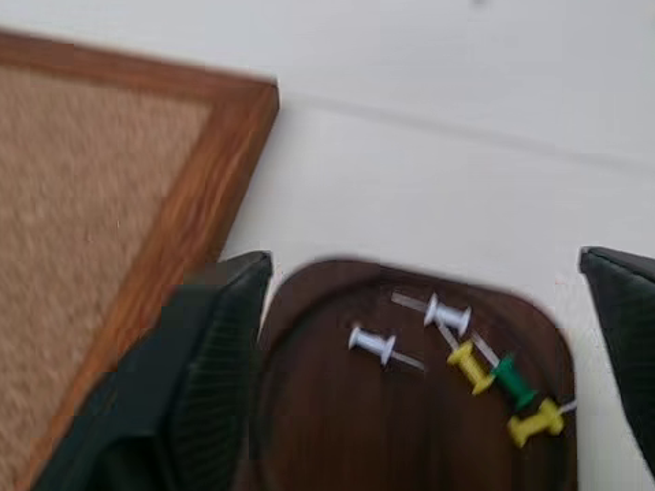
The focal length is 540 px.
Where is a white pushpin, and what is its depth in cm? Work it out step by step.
Pixel: (439, 313)
Edge pixels: (392, 296), (468, 322)
Size in pixels = √((468 − 392)² + (322 − 296)²) = 80 px
Actual size ≈ 2.4 cm
Distance = focal length × actual size ÷ size in pixels = 540 × 2.4 ÷ 80 = 16.2 cm
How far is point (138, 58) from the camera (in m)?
0.204
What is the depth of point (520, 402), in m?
0.146
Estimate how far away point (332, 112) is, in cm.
21.9
